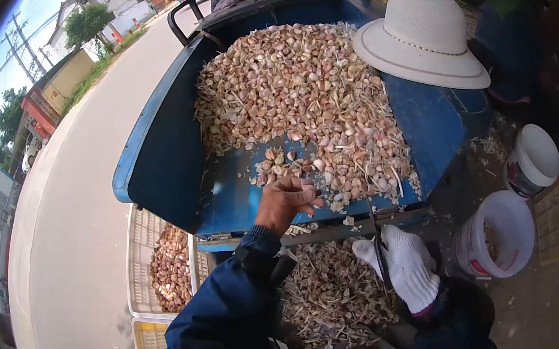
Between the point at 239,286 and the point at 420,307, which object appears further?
the point at 239,286

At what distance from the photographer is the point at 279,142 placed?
638 millimetres

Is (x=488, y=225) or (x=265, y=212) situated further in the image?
(x=488, y=225)

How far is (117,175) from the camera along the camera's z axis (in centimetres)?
42.4

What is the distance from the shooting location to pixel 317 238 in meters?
0.478

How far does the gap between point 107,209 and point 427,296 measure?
180.5cm

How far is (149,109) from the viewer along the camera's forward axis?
0.533 metres

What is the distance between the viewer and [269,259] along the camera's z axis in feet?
1.110

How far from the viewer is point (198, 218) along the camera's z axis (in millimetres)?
593

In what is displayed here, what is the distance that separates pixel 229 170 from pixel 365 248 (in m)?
0.485

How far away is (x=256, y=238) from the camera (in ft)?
1.064

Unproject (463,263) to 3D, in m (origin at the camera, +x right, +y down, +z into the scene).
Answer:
(0.634, 0.299, 0.493)

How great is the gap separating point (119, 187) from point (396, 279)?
555 mm

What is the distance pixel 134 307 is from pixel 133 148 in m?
0.633

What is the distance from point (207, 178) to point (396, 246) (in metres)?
0.569

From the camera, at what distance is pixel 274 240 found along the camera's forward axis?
34.7 centimetres

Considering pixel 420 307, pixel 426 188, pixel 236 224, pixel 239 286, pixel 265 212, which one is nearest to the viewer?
pixel 420 307

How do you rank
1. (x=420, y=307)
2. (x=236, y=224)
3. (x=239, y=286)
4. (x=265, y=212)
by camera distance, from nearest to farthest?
(x=420, y=307) → (x=239, y=286) → (x=265, y=212) → (x=236, y=224)

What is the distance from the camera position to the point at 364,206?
465 mm

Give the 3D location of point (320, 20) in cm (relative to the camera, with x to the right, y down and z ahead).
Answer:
(24.2, -99.2, 111.0)

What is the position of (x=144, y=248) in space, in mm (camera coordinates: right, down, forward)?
(-612, 322, 790)

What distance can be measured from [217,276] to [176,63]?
2.479 feet

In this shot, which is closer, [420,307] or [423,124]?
[420,307]
